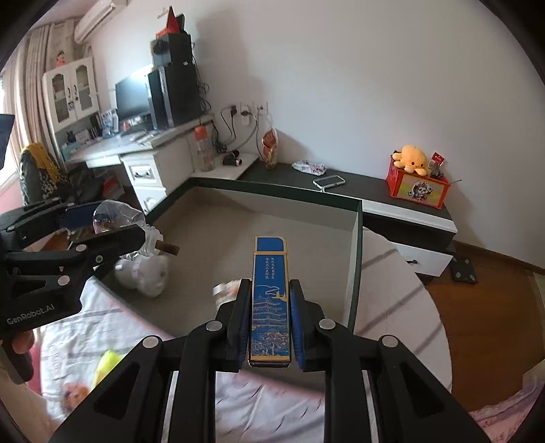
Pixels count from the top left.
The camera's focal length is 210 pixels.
1. Is the distance from the camera to the spot at 114,178 greater than the distance to the spot at 371,179? Answer yes or no.
yes
2. Tell me the distance between the spot at 426,105 and the spot at 432,267. [cm]
approx. 88.0 centimeters
3. need distance the spot at 250,289 to the spot at 200,96
[cm]
approx. 140.5 centimeters
4. Depth of the spot at 200,96 from the viewer in cm?
approx. 109.0 centimeters
5. Estimate the distance between the camera and the spot at 370,284. [cm]
approx. 22.5 centimeters
6. What is the depth value of the spot at 432,267 in cm?
approx. 88.5 centimeters
